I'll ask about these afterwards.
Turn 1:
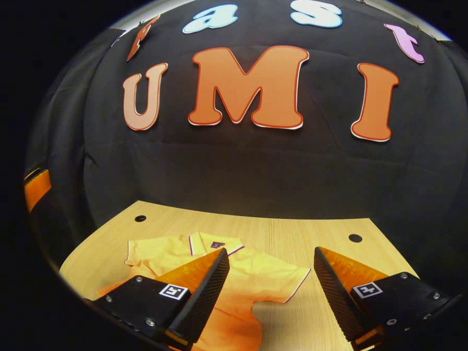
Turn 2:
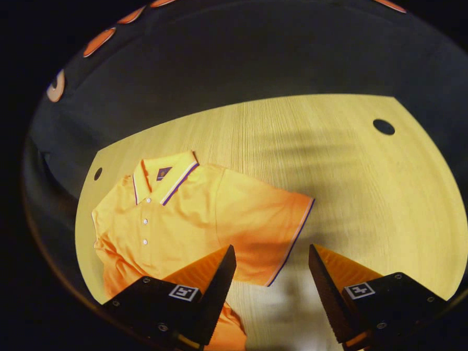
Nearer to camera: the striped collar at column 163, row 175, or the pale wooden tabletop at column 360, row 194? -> pale wooden tabletop
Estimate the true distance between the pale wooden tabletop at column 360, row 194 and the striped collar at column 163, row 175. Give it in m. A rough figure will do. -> 0.34
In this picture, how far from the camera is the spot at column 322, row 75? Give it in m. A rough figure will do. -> 0.26
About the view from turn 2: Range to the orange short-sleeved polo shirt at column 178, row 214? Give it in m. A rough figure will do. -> 0.26
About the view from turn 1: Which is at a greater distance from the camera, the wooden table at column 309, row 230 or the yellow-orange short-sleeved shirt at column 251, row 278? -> wooden table
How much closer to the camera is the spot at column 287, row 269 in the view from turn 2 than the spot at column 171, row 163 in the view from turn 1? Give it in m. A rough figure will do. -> 0.43
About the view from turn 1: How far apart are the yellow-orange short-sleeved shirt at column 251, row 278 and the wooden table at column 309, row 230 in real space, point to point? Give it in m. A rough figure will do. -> 0.29
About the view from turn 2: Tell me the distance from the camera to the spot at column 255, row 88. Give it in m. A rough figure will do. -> 0.33
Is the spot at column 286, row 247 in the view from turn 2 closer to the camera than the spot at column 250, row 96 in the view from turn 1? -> yep
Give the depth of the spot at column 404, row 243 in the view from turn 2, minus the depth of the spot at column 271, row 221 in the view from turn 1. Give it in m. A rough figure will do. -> -0.47
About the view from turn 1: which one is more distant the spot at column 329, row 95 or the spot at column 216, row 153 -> spot at column 216, row 153
